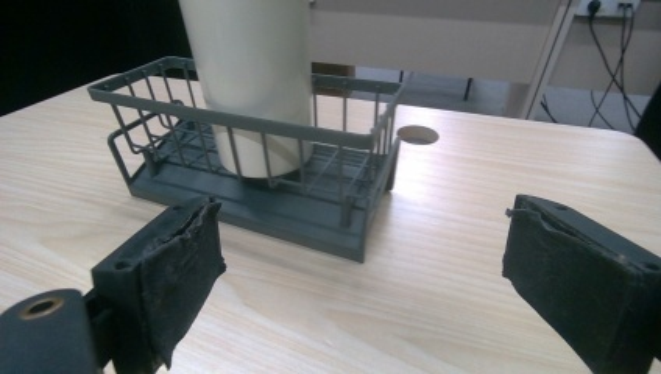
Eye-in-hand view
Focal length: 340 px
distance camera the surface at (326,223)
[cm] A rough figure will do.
Estimated at 26 centimeters.

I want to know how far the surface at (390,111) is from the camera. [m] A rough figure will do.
Roughly 0.23 meters from the viewpoint.

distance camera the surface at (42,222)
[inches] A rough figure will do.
I'd estimate 11 inches.

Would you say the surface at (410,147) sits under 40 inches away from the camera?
yep

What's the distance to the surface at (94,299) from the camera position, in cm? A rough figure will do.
It's about 6 centimeters away.

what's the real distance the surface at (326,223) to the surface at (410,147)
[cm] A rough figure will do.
Best guess: 17 centimeters.

